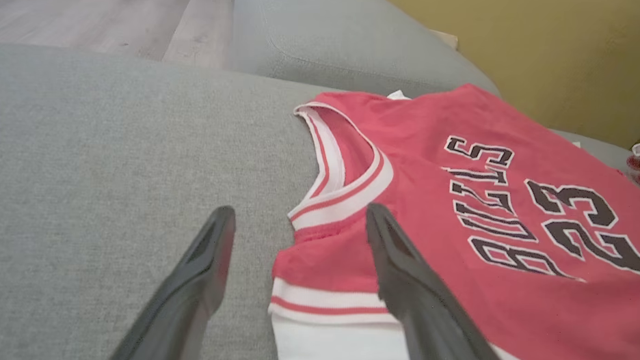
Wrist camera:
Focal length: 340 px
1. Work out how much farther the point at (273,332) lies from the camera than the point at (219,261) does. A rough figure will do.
3 inches
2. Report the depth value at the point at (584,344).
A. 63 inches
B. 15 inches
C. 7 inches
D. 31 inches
C
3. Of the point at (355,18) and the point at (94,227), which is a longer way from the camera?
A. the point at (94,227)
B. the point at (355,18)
B
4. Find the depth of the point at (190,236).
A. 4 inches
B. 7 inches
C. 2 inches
B
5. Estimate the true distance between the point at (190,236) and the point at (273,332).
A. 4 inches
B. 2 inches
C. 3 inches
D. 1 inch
C
